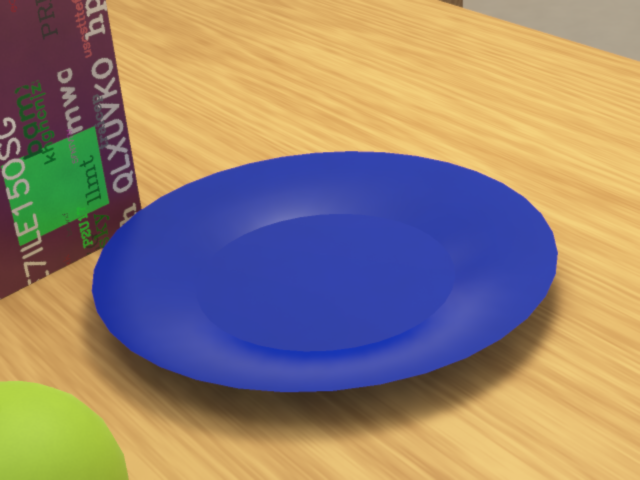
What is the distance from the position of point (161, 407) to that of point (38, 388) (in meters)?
0.094

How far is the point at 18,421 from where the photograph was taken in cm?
32.2

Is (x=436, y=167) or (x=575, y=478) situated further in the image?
(x=436, y=167)

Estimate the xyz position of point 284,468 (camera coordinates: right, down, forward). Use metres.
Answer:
(-0.012, 0.078, 0.395)

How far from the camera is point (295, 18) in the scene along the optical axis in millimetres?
801

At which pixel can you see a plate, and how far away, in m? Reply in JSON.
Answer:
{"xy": [324, 271], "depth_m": 0.497}

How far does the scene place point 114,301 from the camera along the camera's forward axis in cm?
46.8

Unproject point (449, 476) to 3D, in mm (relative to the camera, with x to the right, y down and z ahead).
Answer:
(43, 79, 385)

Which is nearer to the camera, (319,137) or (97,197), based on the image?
(97,197)

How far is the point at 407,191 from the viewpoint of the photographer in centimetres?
54.2

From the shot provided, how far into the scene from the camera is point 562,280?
0.484 meters

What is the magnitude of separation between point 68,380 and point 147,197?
15.2 centimetres

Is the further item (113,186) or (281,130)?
(281,130)

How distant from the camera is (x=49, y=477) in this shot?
1.031 feet

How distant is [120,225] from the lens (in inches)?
21.31

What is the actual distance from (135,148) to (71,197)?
0.399 ft

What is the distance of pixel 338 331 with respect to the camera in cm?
45.7

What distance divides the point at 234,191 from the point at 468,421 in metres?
0.190
